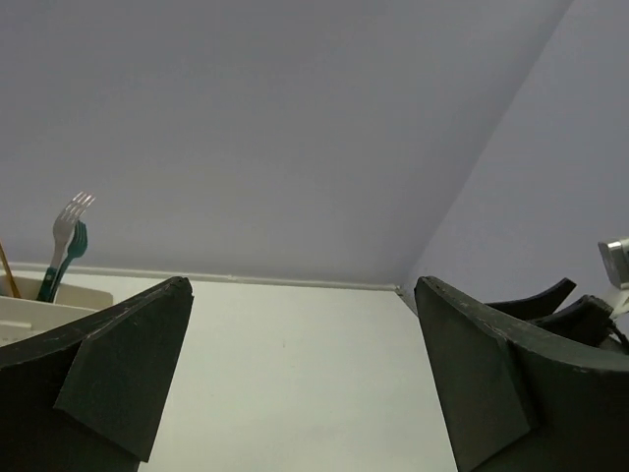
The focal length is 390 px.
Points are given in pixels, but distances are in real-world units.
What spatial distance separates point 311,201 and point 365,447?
0.498m

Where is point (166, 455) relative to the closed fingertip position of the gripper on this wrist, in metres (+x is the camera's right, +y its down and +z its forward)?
(-0.181, 0.249, 0.322)

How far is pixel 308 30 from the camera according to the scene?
0.650 meters

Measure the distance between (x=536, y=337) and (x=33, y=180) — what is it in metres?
0.741

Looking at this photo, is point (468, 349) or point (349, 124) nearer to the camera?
point (468, 349)

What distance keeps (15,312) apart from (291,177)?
0.523 meters

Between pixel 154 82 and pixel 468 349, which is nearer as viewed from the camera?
pixel 468 349

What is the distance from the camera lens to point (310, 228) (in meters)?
0.906

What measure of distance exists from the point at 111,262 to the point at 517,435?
806 mm

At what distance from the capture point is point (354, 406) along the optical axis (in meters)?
0.670

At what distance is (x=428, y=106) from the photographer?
33.15 inches

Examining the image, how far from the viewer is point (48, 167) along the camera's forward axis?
612mm

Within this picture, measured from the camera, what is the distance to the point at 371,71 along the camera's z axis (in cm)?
74.1

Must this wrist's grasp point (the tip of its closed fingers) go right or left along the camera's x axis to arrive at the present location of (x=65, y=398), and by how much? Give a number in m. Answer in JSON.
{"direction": "left", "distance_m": 0.045}

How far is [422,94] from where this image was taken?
81.9 cm

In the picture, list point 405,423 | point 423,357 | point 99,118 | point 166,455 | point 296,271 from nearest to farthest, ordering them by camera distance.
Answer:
point 166,455 < point 99,118 < point 405,423 < point 423,357 < point 296,271

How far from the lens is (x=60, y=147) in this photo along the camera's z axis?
60.3cm

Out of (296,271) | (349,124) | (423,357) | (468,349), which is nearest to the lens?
(468,349)

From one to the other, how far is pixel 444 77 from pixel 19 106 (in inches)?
30.23

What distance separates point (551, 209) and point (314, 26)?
2.073 feet

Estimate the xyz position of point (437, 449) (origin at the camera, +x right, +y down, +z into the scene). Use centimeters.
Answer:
(20.9, 36.0, 66.0)

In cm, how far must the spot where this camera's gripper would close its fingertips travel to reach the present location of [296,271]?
82.3

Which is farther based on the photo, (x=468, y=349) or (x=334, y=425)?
(x=334, y=425)

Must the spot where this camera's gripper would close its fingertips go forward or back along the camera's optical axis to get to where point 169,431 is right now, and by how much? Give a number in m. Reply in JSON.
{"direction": "forward", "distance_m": 0.349}

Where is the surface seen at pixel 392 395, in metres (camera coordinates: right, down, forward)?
(0.144, 0.295, 0.732)

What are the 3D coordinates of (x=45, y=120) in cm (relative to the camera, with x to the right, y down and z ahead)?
(-41.0, -18.3, 57.4)

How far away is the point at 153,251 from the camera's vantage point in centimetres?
77.4
